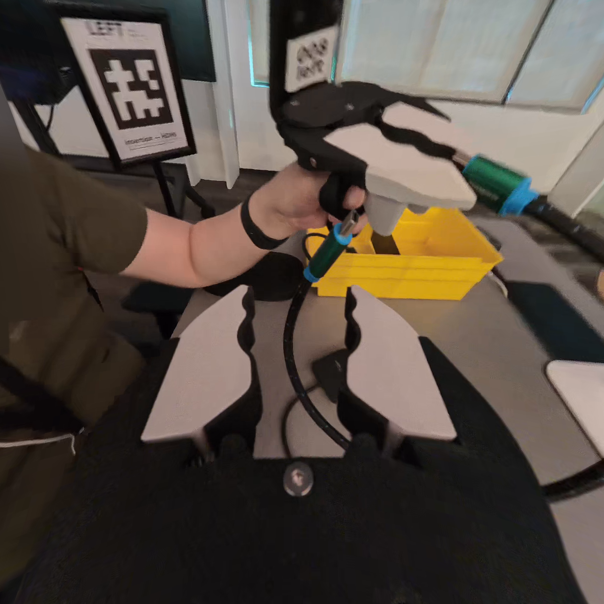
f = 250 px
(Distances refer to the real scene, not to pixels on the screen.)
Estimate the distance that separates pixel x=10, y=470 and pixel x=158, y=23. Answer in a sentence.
I get 904 millimetres.
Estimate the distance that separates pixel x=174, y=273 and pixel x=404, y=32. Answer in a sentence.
I get 2833 millimetres.
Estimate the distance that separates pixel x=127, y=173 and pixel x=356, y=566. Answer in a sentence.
I get 1847 millimetres.
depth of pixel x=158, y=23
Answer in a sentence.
Pixel x=158, y=23 sits about 605 millimetres away.
